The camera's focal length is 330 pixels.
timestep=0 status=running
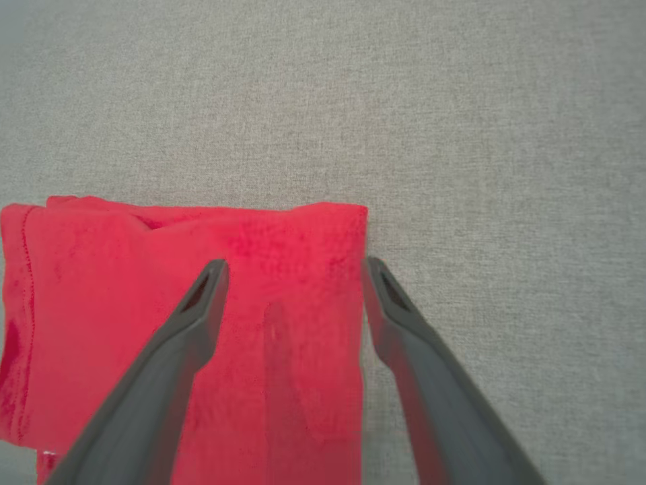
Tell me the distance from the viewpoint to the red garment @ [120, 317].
167mm
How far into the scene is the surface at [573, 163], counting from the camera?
187mm
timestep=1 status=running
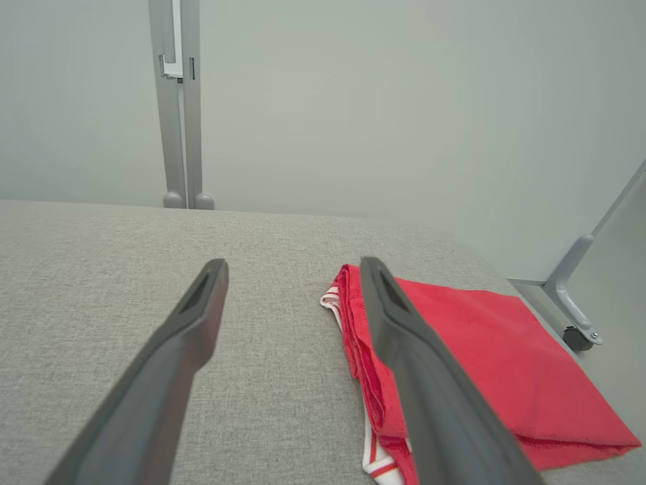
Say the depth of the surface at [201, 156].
652mm
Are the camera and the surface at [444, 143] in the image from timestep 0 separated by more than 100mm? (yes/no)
yes
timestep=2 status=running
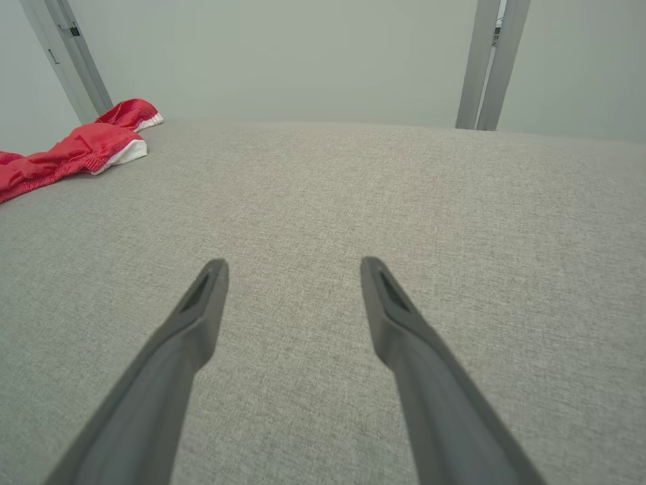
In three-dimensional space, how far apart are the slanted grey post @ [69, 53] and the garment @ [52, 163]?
656mm
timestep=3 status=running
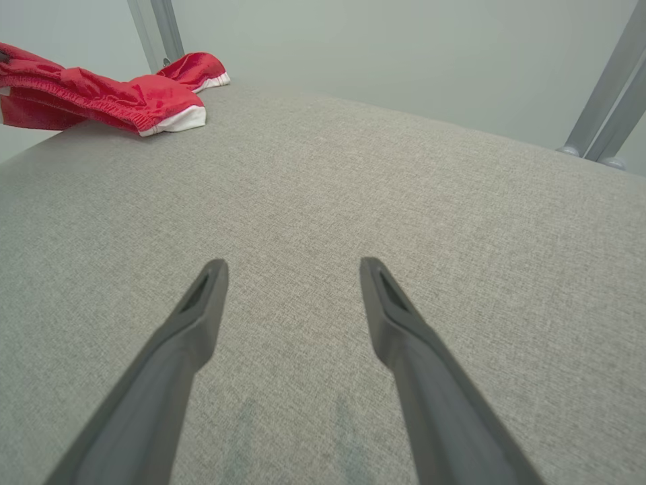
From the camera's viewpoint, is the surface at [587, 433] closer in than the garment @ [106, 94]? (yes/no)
yes
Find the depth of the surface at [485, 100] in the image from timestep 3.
611mm
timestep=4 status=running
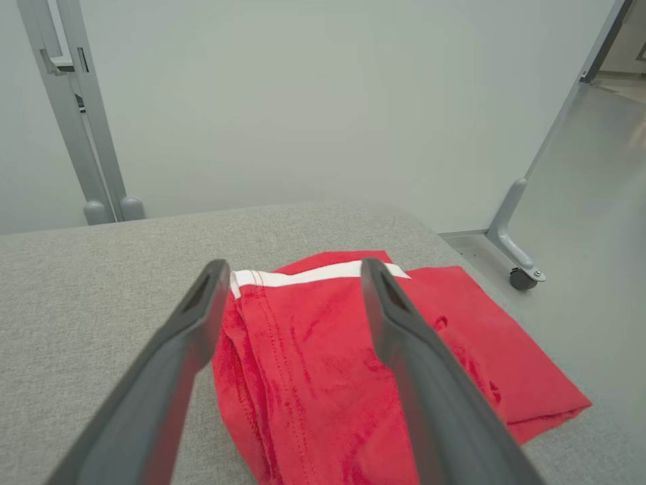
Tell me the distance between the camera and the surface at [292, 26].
549mm
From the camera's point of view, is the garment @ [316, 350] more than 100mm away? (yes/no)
yes
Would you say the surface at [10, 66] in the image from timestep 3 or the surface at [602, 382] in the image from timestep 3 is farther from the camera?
the surface at [10, 66] in the image from timestep 3
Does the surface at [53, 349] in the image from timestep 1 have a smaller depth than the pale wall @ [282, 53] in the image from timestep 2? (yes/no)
yes
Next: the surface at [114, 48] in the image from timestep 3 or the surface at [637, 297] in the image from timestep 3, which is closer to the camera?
the surface at [637, 297] in the image from timestep 3
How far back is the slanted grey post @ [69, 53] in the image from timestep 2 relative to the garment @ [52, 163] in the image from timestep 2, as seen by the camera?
404mm
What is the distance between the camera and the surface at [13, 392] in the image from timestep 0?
169mm
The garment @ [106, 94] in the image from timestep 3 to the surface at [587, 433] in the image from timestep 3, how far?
501mm
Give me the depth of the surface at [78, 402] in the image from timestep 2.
188mm
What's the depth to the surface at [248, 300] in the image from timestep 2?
224mm
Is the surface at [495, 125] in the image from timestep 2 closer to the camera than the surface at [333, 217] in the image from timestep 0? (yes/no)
no
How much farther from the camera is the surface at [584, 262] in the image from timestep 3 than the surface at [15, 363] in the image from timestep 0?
60mm
